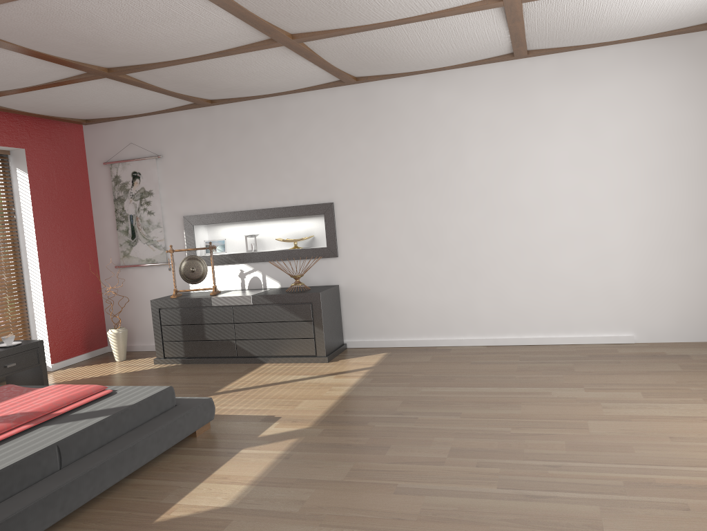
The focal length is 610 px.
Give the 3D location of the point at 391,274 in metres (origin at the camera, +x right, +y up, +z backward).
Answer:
(0.34, -0.08, -5.59)

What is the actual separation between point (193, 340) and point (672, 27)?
4599 millimetres

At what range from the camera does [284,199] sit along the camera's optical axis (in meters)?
5.83

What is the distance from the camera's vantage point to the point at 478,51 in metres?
4.50

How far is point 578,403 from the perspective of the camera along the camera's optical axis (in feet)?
12.0

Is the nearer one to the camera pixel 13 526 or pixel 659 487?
pixel 13 526

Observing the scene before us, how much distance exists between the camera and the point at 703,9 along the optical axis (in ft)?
12.8

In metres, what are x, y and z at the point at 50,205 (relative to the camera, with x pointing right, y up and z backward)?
(-2.94, 0.59, -5.93)

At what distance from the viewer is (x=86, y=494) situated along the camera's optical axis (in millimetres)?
2717

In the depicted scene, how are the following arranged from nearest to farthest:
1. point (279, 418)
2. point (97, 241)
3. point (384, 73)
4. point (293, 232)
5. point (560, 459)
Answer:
point (560, 459) → point (279, 418) → point (384, 73) → point (293, 232) → point (97, 241)

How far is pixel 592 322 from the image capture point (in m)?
5.11

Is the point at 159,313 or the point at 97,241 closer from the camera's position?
the point at 159,313

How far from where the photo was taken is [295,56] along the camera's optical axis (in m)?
4.30

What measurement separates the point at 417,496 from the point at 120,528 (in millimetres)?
1256

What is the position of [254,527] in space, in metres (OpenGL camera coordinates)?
(-0.40, -1.06, -2.48)

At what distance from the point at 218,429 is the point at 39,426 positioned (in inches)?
40.7

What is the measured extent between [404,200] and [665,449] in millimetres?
3135

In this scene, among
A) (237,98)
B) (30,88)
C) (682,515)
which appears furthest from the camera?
(237,98)

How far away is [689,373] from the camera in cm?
406

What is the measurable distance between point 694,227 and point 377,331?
277cm

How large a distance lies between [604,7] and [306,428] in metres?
3.08

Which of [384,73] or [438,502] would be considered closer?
[438,502]

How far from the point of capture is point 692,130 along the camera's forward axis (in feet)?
15.6
